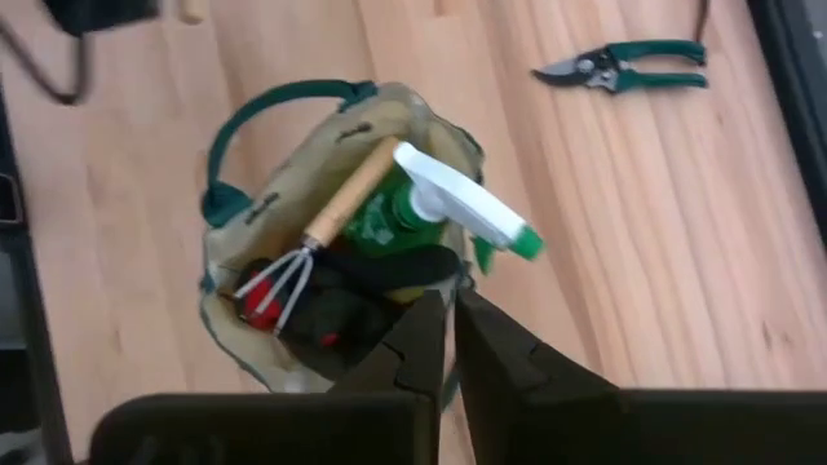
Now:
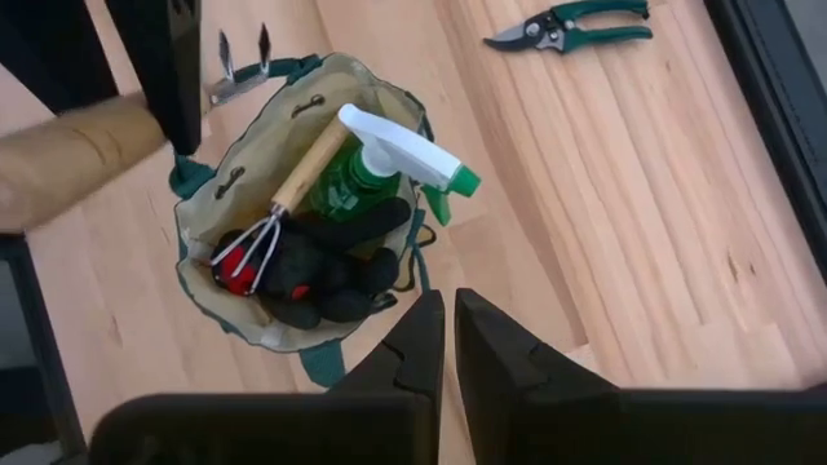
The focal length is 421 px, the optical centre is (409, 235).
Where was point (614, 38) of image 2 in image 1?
[668, 83]
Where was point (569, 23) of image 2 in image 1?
[623, 64]
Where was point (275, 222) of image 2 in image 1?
[307, 256]
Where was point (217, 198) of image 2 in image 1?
[247, 223]
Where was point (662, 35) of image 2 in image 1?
[716, 85]
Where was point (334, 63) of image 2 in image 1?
[390, 93]
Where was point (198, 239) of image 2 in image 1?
[222, 266]
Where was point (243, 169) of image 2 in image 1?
[277, 195]
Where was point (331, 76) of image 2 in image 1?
[383, 105]
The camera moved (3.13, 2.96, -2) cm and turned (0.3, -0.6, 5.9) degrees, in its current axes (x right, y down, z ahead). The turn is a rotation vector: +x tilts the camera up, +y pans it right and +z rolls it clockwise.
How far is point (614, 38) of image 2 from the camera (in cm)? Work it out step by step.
In image 1: (668, 83)
Lens distortion: small
Corrected for the turn = (668, 83) rotated by (-0.3, 0.6, -5.9) degrees = (657, 58)
Parallax in x = 657 − 614 = 43 px
Pixels from centre = 657 − 409 = 248 px
Depth = (focal length × move right − pixels from centre × move ahead) ÷ parallax = (421 × 3.13 − 248 × (-2)) ÷ 43 = (1317.73 − (-496)) ÷ 43 = 1813.73 ÷ 43 = 42.2 cm
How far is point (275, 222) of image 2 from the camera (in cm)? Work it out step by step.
In image 1: (307, 256)
Lens distortion: small
Corrected for the turn = (307, 256) rotated by (-0.3, 0.6, -5.9) degrees = (314, 268)
Parallax in y = 268 − 222 = 46 px
Pixels from centre = 268 − 235 = 33 px
Depth = (focal length × move down − pixels from centre × move ahead) ÷ parallax = (421 × 2.96 − 33 × (-2)) ÷ 46 = (1246.16 − (-66)) ÷ 46 = 1312.16 ÷ 46 = 28.5 cm
